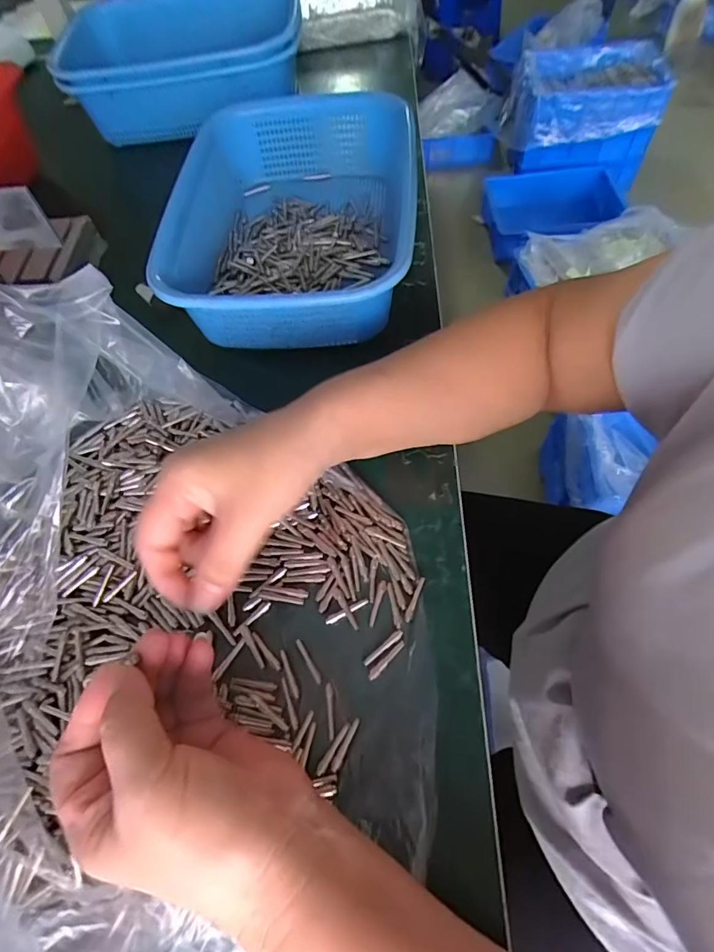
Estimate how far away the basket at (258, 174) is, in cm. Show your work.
Edges: (153, 239), (415, 239)
Physical span ≈ 24.3 cm
Span in the image = 415 - 153 = 262 px
Focal length ≈ 480 px
Distance = focal length · physical span / span in the image = 480 · 24.3 / 262 = 44.5 cm
